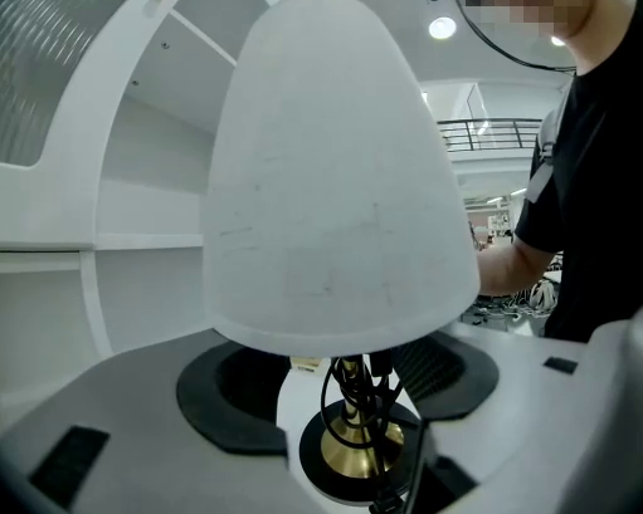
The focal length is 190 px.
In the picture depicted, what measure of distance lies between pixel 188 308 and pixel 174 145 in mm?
415

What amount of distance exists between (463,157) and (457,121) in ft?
3.258

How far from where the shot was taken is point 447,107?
315.9cm

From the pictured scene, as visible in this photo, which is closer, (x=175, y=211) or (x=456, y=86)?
(x=175, y=211)

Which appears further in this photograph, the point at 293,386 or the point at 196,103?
the point at 293,386

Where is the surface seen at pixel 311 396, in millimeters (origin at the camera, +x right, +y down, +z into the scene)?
(-41, 462, 569)

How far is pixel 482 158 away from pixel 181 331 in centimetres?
494.9

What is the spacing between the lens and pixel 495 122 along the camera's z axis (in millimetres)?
2447

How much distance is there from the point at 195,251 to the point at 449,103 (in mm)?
5688

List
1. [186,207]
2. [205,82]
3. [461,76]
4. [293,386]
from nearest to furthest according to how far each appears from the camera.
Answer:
[205,82], [186,207], [293,386], [461,76]

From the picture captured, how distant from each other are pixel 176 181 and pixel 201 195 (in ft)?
0.257

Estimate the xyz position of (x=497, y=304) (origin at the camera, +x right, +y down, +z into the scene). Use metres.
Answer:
(2.739, 0.865, 2.280)

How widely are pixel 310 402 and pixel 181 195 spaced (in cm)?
69.2

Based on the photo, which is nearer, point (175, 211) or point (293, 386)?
point (175, 211)

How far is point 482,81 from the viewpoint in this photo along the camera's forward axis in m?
2.381

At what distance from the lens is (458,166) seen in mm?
3160

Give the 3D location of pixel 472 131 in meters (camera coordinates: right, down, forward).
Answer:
(3.308, -2.701, 2.830)

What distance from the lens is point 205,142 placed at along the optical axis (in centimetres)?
43.7

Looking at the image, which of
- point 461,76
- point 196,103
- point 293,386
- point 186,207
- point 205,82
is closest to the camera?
point 205,82

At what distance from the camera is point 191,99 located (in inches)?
11.49

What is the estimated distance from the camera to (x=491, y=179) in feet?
9.770

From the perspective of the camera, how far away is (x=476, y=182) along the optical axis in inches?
131.81

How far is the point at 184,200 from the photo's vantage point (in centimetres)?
41.3
